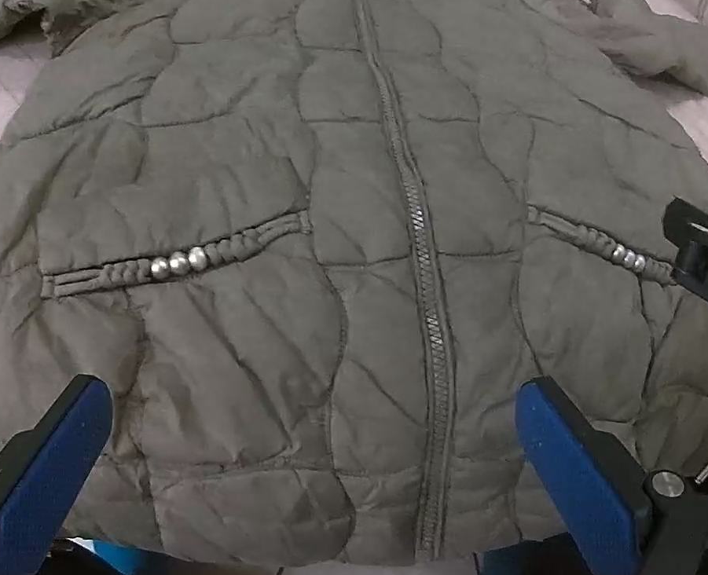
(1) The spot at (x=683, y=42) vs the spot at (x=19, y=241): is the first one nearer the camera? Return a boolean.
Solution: false
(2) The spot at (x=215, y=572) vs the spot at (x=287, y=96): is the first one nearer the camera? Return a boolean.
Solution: false
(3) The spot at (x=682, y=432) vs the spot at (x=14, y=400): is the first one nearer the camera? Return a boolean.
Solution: false
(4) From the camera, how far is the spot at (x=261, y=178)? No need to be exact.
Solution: approximately 10in
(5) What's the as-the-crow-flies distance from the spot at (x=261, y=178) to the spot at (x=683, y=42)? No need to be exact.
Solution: approximately 22in
